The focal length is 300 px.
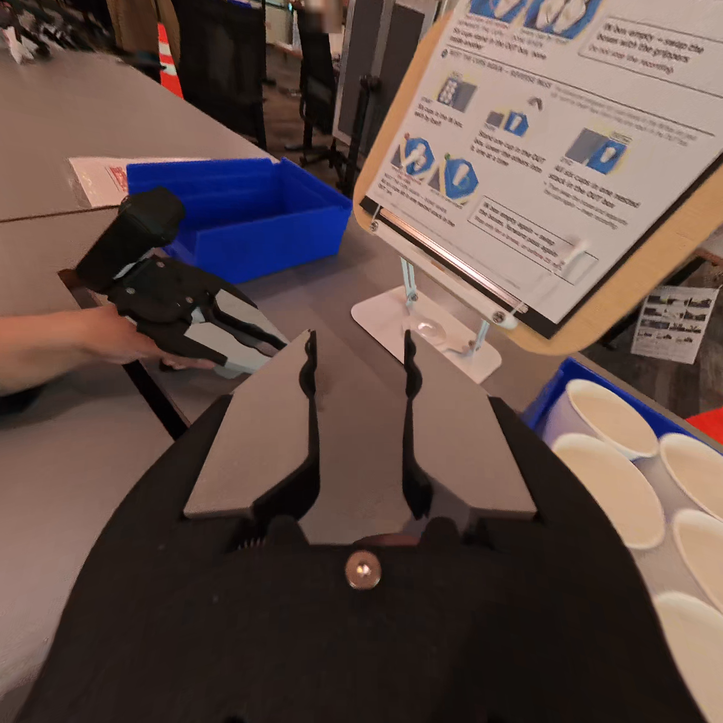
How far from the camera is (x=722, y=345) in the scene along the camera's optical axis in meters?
2.451

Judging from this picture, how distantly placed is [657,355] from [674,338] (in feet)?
0.413

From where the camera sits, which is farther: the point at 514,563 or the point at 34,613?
the point at 34,613

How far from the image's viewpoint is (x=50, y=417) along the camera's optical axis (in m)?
0.294

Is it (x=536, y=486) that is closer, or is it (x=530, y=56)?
(x=536, y=486)

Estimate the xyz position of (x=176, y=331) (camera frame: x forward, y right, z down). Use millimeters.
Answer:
(262, -160, -26)

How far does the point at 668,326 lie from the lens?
177.0cm

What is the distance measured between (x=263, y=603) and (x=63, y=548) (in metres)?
0.306

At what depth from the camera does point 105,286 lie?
0.814 ft

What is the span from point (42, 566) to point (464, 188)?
49.8 centimetres

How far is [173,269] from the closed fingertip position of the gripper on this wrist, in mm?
230

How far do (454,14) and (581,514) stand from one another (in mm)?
468

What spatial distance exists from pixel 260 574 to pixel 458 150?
0.402m

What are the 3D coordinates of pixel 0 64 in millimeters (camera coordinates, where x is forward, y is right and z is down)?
(886, -1054, -867)

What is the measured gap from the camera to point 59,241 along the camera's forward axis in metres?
0.459

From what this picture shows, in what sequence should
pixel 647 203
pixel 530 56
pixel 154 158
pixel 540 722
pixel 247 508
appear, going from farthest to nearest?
pixel 154 158 → pixel 530 56 → pixel 647 203 → pixel 247 508 → pixel 540 722

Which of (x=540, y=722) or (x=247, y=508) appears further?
(x=247, y=508)

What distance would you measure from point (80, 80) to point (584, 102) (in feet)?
4.692

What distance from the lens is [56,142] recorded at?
0.656 metres

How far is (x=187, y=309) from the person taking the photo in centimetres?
27.3

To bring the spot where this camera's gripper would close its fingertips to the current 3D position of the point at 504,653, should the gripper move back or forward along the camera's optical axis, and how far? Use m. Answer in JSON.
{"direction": "back", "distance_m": 0.111}

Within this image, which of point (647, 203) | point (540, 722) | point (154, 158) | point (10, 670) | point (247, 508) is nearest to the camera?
point (540, 722)

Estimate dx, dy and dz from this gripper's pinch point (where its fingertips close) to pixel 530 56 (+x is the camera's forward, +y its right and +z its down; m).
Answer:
(0.129, 0.157, -0.269)

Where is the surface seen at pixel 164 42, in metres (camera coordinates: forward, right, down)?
(2.446, -1.589, -2.570)

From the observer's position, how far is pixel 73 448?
281mm

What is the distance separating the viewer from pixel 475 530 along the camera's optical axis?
0.063m

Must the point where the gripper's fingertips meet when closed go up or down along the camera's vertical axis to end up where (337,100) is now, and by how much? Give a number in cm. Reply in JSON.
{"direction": "up", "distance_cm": 69.9}
